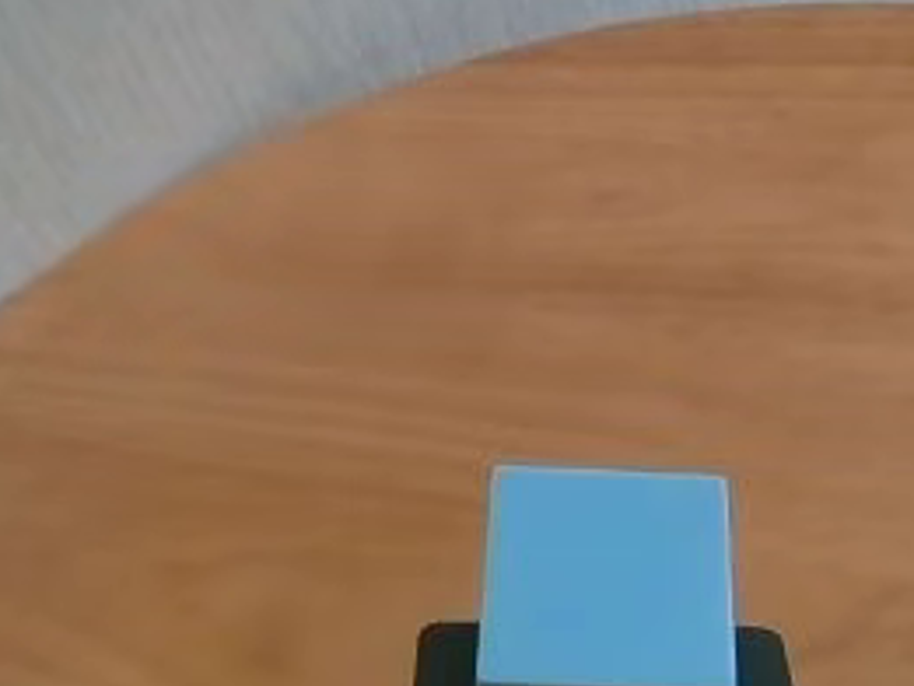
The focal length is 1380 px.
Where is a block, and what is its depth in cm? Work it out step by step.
Location: (611, 659)
Edges: (483, 621), (731, 632)
Apparent span = sqrt((731 - 483)^2 + (632 - 621)^2) = 248 px
Physical span: about 2.9 cm
Depth = focal length * physical span / apparent span = 1380 * 2.9 / 248 = 16.1 cm
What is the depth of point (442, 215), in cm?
46.9
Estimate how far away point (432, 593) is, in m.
0.36
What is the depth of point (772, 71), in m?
0.47
